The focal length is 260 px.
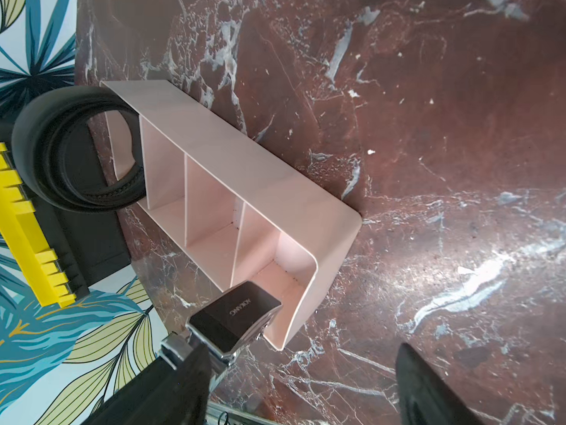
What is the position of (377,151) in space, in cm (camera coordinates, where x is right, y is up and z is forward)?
(6.9, 4.2, 18.5)

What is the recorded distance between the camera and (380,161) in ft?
0.611

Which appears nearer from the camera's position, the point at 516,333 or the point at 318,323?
the point at 516,333

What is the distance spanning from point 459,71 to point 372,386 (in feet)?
0.929

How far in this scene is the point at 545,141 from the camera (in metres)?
0.125

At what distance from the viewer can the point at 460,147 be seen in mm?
151

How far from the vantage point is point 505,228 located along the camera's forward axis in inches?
5.88

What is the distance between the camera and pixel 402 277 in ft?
0.679

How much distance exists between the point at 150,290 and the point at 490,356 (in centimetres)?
71.3

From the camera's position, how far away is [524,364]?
168 millimetres

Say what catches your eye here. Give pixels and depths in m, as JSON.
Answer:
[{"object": "pale pink storage roll", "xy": [257, 172], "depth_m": 0.221}]

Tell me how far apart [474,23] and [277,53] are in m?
0.137

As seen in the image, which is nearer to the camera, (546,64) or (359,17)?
(546,64)

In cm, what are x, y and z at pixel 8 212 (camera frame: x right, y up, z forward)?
(-48.8, 0.1, 50.3)

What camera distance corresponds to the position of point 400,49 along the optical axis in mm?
154

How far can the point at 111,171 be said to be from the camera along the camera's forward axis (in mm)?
574

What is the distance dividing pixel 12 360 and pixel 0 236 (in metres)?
0.271

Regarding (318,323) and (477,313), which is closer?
(477,313)
